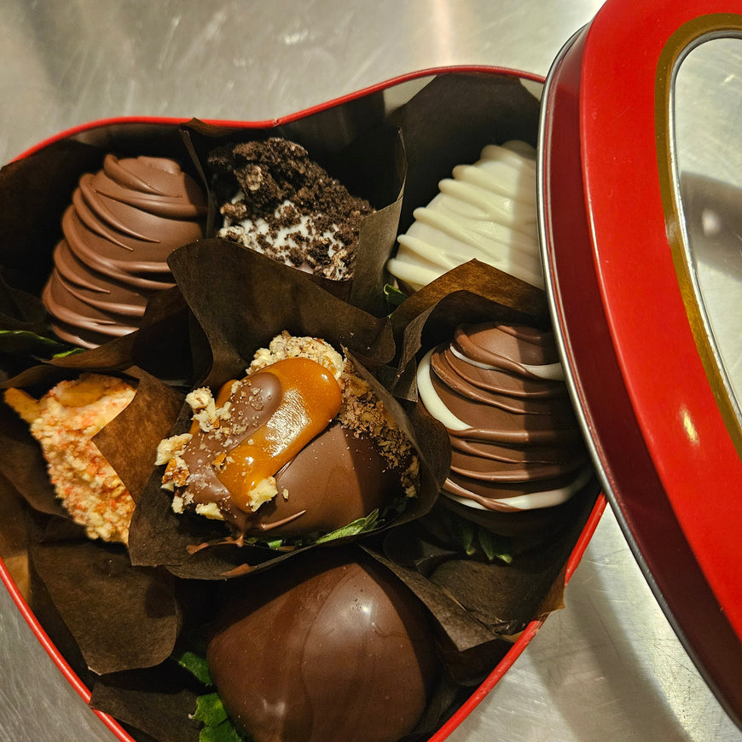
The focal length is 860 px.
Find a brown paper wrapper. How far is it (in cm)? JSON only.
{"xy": [232, 351], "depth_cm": 20.2}
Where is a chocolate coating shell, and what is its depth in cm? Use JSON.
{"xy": [120, 246], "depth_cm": 20.5}
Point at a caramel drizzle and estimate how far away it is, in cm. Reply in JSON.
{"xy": [281, 428], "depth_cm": 18.2}
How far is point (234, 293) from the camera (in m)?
0.201
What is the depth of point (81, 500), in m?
0.200
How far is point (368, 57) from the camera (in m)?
0.279
